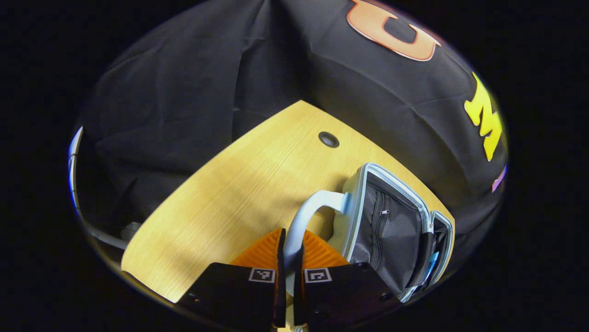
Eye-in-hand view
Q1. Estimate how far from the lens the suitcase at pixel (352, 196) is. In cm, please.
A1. 16.6

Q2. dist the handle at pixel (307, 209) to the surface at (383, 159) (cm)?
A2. 34.5

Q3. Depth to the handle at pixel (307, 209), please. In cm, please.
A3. 12.6

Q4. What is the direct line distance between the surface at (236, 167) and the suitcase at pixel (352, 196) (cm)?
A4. 15.7

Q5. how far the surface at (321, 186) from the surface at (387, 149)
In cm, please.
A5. 32.4

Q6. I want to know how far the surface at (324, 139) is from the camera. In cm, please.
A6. 31.1

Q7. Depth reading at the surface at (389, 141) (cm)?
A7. 37.6

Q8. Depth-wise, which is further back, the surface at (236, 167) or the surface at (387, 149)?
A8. surface at (387, 149)

